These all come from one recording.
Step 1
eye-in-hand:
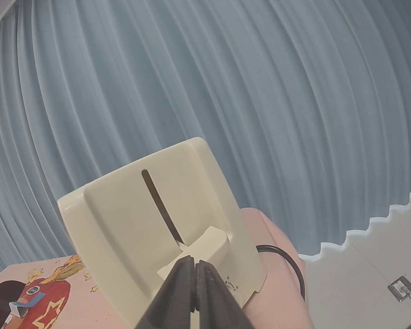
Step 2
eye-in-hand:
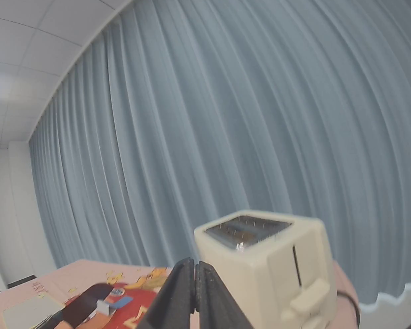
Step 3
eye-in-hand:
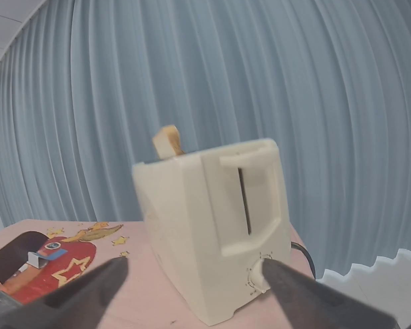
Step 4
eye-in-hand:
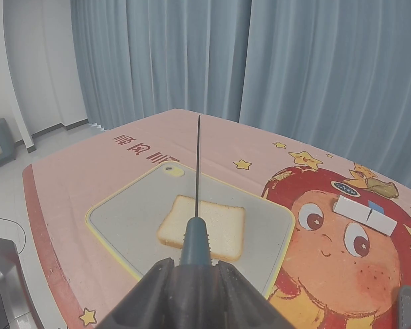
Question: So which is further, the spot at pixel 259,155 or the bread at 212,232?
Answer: spot at pixel 259,155

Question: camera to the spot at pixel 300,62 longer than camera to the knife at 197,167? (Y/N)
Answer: Y

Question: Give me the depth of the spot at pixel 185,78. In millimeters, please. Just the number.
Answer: 1181

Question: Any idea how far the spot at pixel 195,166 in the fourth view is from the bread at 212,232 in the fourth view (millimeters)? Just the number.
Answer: 162

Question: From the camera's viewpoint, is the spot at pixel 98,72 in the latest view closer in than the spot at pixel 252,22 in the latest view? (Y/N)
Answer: N

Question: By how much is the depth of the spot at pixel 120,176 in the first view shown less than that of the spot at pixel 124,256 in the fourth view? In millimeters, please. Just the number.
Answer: 76

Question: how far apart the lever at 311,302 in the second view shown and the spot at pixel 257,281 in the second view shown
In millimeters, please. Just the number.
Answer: 67

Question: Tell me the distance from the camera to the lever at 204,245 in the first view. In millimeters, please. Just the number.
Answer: 106

